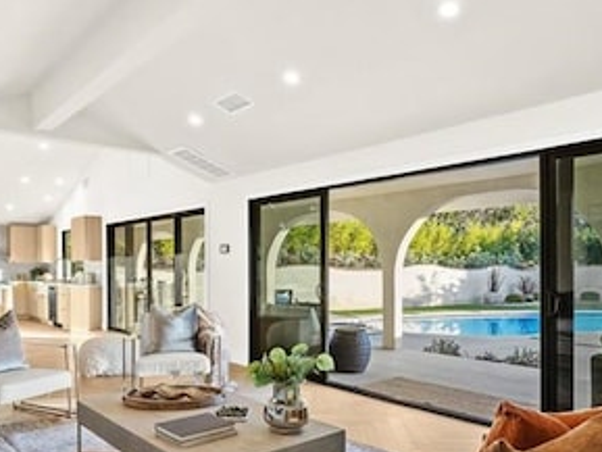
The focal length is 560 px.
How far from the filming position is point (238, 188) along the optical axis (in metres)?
6.38

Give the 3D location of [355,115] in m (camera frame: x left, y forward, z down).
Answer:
(-0.40, 4.57, -0.85)

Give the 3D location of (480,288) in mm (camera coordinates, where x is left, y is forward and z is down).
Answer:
(-2821, 9220, 1045)

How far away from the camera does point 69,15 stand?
11.8ft

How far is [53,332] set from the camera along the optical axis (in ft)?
30.9

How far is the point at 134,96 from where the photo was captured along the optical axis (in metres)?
5.20

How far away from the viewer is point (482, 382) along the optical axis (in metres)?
5.99

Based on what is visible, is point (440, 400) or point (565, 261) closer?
point (565, 261)

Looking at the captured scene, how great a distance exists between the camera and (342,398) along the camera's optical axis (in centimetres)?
488

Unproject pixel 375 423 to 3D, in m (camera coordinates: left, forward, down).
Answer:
(-0.54, 4.13, 1.49)

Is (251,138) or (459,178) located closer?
(251,138)

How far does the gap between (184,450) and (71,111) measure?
140 inches

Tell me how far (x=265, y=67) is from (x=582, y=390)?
305cm

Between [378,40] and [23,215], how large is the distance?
9340 millimetres

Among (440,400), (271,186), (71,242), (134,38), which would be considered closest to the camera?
(134,38)

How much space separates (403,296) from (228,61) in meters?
5.70

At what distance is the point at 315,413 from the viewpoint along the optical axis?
4340mm

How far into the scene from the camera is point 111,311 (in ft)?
30.0

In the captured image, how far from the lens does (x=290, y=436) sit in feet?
7.95

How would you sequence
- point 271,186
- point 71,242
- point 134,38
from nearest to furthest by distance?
point 134,38, point 271,186, point 71,242

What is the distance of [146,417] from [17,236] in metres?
9.69

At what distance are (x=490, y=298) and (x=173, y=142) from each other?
19.1 ft
